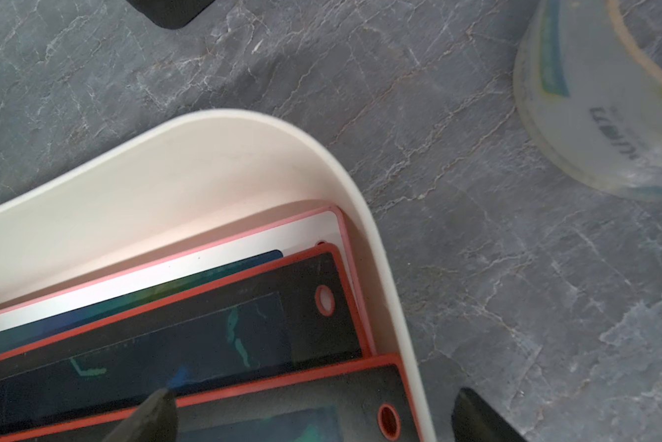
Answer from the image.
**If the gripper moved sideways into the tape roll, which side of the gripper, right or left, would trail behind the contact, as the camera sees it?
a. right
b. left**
b

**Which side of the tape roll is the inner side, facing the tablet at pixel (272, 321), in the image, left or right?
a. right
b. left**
b

